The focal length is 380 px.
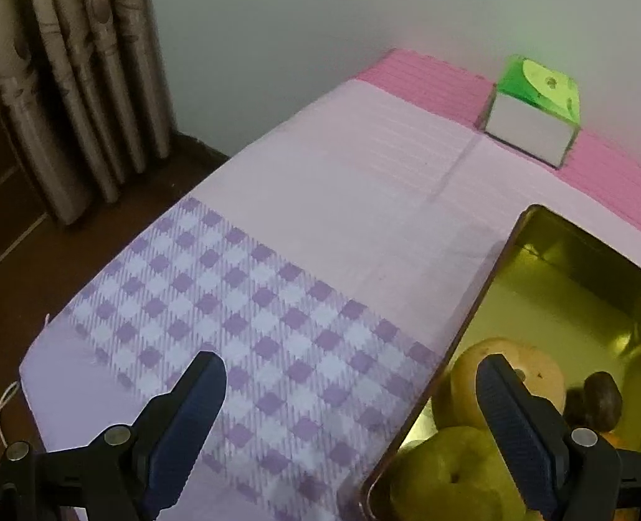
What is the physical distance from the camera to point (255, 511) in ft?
0.559

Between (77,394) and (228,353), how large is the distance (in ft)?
0.351

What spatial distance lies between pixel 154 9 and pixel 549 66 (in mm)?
857

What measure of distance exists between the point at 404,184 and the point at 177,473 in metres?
0.283

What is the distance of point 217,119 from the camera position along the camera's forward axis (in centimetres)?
88.0

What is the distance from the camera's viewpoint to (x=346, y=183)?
0.310m

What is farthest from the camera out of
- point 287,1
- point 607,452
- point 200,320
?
point 287,1

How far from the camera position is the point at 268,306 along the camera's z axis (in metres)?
0.242

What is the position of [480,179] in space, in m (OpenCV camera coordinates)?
(0.145, -0.074, 0.322)

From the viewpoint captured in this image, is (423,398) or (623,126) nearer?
(423,398)

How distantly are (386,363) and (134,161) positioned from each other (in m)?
0.990

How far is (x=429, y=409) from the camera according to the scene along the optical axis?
0.664 ft

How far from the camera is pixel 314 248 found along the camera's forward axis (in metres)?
0.270

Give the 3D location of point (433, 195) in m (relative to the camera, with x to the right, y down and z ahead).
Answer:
(0.094, -0.054, 0.306)

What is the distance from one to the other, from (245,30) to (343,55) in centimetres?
22.5

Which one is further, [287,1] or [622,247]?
[287,1]

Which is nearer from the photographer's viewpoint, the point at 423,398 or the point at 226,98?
the point at 423,398

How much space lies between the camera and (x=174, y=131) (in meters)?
1.033

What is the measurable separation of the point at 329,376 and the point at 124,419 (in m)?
0.128

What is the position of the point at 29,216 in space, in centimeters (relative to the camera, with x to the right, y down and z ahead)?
(-90.2, -12.8, 92.6)

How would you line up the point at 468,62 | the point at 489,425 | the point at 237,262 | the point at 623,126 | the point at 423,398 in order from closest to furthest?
the point at 489,425 < the point at 423,398 < the point at 237,262 < the point at 623,126 < the point at 468,62

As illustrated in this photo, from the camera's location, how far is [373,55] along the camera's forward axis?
0.522 m

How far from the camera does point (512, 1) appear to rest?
0.343 m
